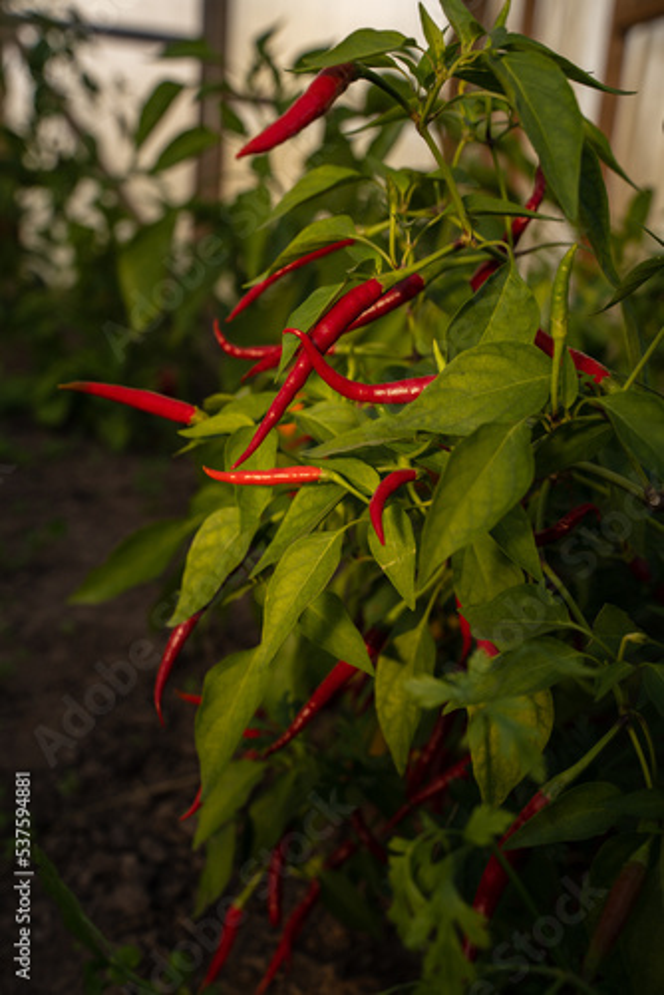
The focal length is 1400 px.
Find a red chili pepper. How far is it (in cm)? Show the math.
Position in the image: (305, 363)
Edge pixels: (233, 468), (372, 279)
Apparent size = sqrt((372 - 233)^2 + (468 - 279)^2) = 235 px
True size ≈ 10.6 cm
Distance = focal length * true size / apparent size = 1400 * 10.6 / 235 = 63.1 cm
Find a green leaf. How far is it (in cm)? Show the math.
Position in the image: (505, 675)
Edge pixels: (414, 697), (581, 657)
Apparent size = sqrt((581 - 414)^2 + (697 - 657)^2) = 172 px
True size ≈ 7.0 cm
Distance = focal length * true size / apparent size = 1400 * 7.0 / 172 = 57.0 cm
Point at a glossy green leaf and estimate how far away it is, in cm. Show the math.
Position in the image: (547, 118)
Edge pixels: (521, 52), (575, 217)
Apparent size = sqrt((575 - 521)^2 + (217 - 52)^2) = 174 px
True size ≈ 7.3 cm
Distance = focal length * true size / apparent size = 1400 * 7.3 / 174 = 58.7 cm
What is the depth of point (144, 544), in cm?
84.2
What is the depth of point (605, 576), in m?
0.829
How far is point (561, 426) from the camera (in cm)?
61.3
